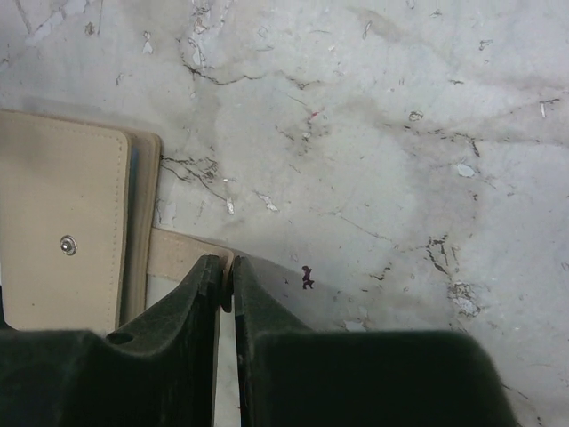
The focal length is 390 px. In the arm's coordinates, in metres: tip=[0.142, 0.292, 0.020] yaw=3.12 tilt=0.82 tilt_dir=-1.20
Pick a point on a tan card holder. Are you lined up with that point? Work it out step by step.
Tan card holder: pixel (82, 245)
Going straight down, the gripper lands at: (236, 259)
Offset right in the picture ≈ -0.062 m
Offset up in the picture ≈ 0.006 m
Picture right, in the arm's axes = (cos(yaw), sin(yaw)) = (cos(3.12), sin(3.12)) = (-1.000, 0.022)
Picture up, in the arm's axes = (-sin(yaw), cos(yaw)) = (-0.022, -1.000)
Move = offset right × picture right + offset up × picture up = -0.062 × (-1.000, 0.022) + 0.006 × (-0.022, -1.000) = (0.062, -0.007) m
New position = tip + move = (0.142, 0.292) + (0.062, -0.007) = (0.204, 0.285) m
Length of the move = √(0.062² + (-0.007)²) = 0.062 m
Lined up (within 0.02 m)? 0.062 ≥ 0.02, so no
